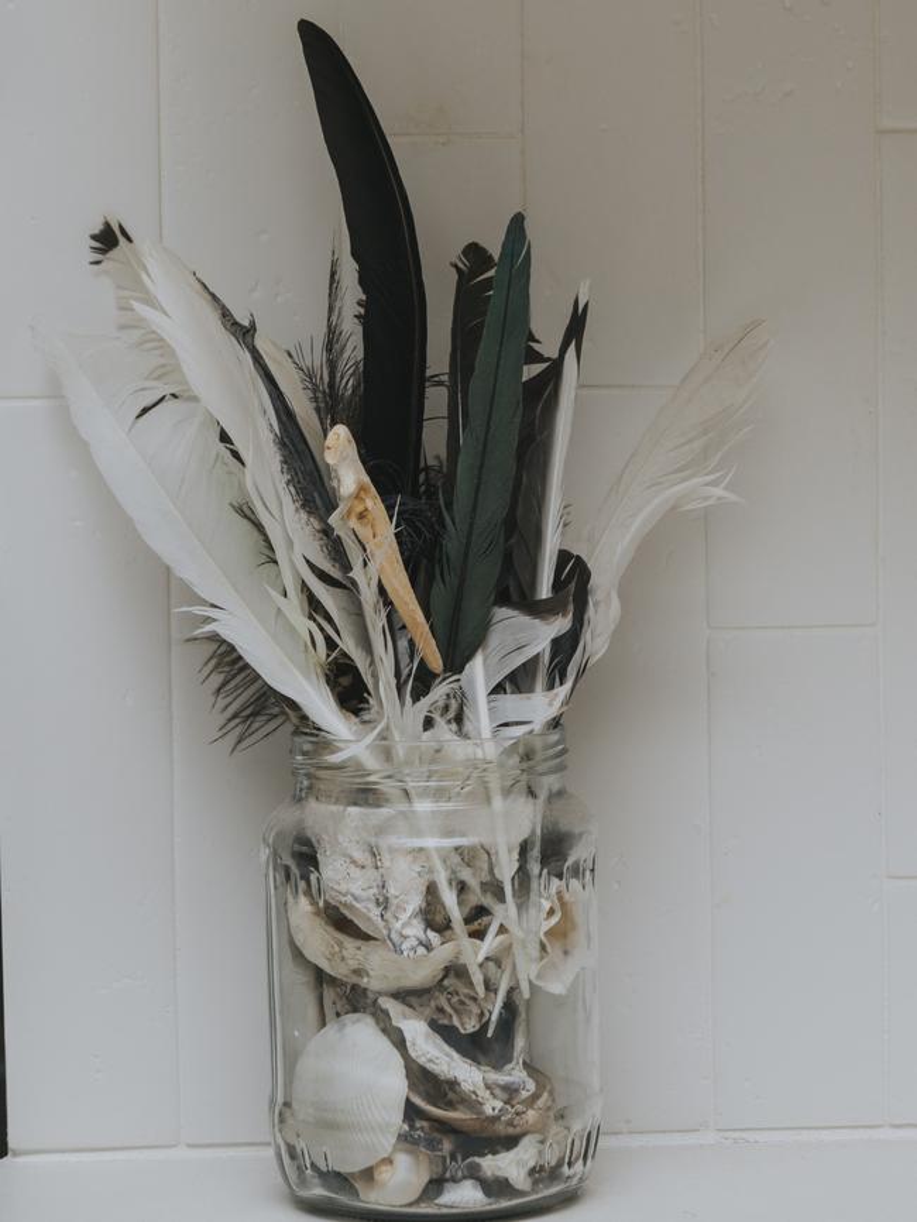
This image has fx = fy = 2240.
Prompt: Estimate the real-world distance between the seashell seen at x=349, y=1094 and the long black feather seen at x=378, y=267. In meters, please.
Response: 0.275 meters

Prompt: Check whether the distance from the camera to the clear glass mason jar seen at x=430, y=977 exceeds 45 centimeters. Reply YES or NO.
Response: YES

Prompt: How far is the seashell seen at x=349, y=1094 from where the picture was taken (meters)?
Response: 0.729 meters

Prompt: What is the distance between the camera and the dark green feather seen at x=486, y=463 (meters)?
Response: 0.722 meters

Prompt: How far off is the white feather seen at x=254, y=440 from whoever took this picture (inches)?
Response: 28.6 inches

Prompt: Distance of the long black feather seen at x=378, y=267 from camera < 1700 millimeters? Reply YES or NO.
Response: YES

